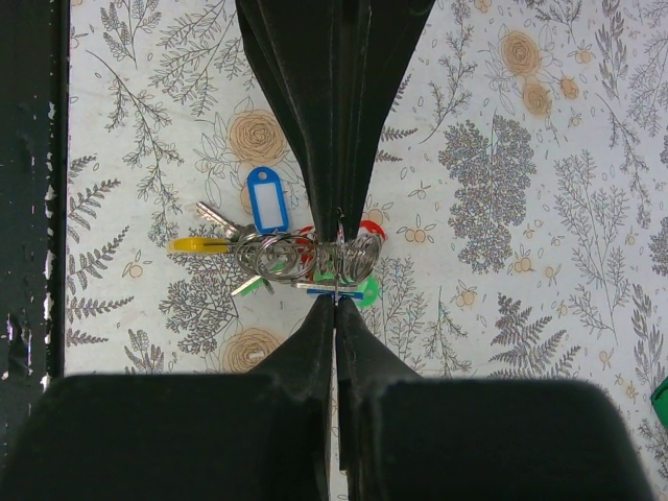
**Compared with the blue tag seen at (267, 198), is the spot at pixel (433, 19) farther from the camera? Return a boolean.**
true

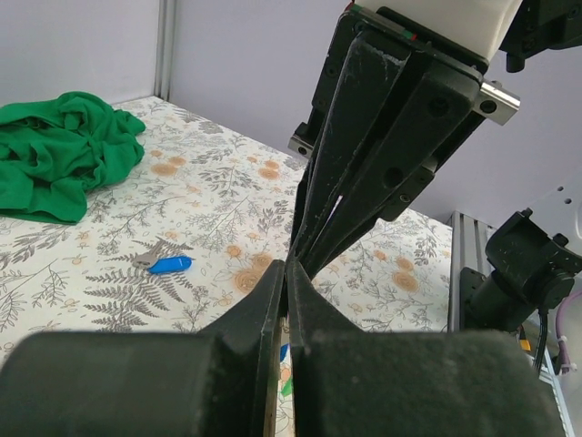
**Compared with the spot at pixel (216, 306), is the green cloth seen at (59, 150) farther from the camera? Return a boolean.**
true

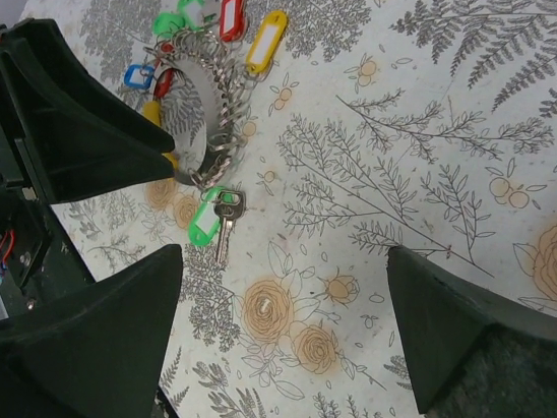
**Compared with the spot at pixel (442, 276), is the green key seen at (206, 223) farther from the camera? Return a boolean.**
true

